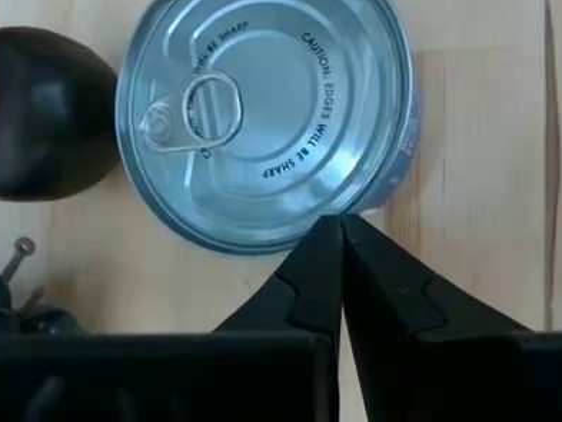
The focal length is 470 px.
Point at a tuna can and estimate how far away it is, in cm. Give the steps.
Pixel: (269, 108)
Endpoints: (123, 161), (402, 28)
Size in the image = √((402 − 123)² + (161 − 28)²) = 309 px
Physical size ≈ 8.5 cm
Distance = focal length × physical size / size in the image = 470 × 8.5 / 309 = 12.9 cm
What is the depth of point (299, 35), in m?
0.122
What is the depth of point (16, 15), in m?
0.202
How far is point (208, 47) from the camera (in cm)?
13.0
